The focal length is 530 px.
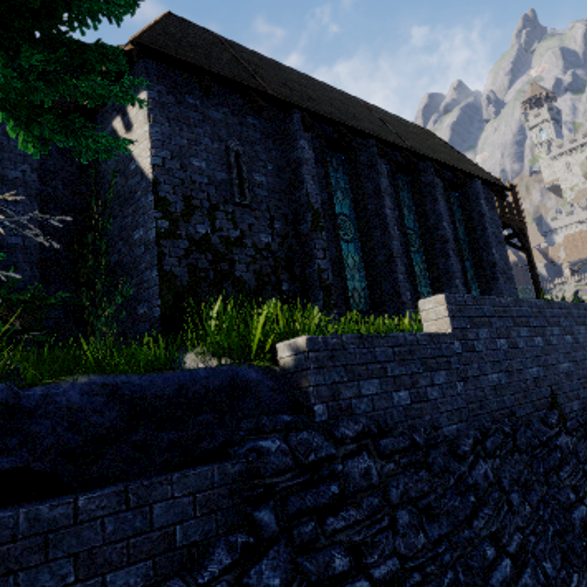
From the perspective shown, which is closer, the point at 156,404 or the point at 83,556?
the point at 83,556

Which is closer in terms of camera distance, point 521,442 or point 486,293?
point 521,442

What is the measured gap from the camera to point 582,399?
10458 millimetres

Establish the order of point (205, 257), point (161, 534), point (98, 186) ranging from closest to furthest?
point (161, 534) → point (205, 257) → point (98, 186)

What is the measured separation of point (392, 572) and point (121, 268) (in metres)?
8.13

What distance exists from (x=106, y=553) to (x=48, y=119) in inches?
152

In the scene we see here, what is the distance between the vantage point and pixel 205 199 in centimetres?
1130

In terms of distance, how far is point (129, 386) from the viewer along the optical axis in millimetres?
4966

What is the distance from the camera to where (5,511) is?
3891 millimetres

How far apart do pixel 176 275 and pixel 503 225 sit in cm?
2157

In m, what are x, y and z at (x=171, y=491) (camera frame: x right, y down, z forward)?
(-0.97, 1.59, 4.56)

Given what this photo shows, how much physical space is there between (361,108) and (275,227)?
760 cm

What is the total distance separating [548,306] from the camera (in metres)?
10.5

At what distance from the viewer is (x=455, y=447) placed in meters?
7.18

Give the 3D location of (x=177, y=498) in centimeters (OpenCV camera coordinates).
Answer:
(-92, 166, 458)

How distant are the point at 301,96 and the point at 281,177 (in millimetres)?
2906

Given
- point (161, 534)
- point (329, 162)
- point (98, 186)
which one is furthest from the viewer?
point (329, 162)

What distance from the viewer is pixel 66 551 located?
3.99m

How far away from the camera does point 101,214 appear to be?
40.3 feet

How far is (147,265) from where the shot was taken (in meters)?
10.5

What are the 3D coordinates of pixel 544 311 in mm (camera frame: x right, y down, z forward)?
(5120, 350, 10324)

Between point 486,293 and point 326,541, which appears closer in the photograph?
point 326,541

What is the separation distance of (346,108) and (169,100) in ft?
22.2
